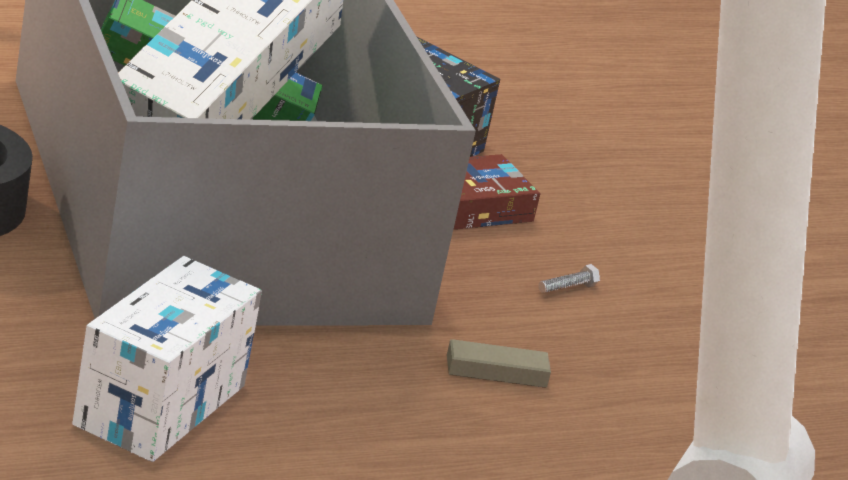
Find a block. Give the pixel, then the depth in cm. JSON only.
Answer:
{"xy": [498, 363], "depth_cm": 183.4}

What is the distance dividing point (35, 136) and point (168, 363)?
0.453m

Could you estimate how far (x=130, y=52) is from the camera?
2.015 m

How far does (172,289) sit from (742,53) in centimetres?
50.2

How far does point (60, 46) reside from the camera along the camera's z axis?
1936 mm

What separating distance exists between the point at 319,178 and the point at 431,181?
8.7 cm

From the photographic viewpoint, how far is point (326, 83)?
212.1cm

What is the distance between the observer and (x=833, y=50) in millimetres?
2500

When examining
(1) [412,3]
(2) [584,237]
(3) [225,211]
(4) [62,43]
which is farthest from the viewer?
(1) [412,3]

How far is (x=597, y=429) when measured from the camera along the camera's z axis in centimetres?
181.1

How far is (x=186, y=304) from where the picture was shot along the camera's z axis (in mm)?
1696

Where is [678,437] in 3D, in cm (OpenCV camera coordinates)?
(18.7, 14.5, 182.3)

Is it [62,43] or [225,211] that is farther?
[62,43]

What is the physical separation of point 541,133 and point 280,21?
1.286 ft

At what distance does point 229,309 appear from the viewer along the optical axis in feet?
5.580

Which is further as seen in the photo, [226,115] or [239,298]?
[226,115]

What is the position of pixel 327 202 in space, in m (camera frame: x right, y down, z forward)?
(-0.070, -0.027, 1.806)

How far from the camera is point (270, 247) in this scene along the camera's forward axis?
1812 mm
